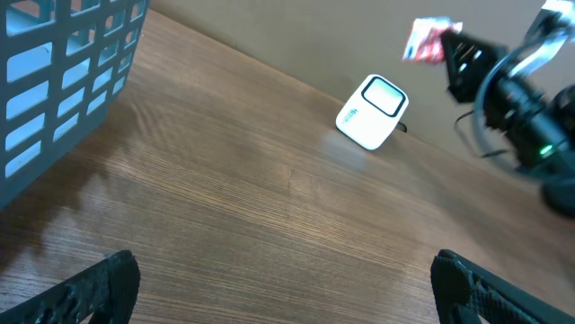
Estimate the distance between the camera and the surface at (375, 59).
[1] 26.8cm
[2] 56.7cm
[2] 56.7cm
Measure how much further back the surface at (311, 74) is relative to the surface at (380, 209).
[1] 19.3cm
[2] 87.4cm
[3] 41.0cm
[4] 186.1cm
[1] 19.3cm
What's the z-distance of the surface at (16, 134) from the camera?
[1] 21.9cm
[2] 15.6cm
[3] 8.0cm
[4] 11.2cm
[2] 15.6cm
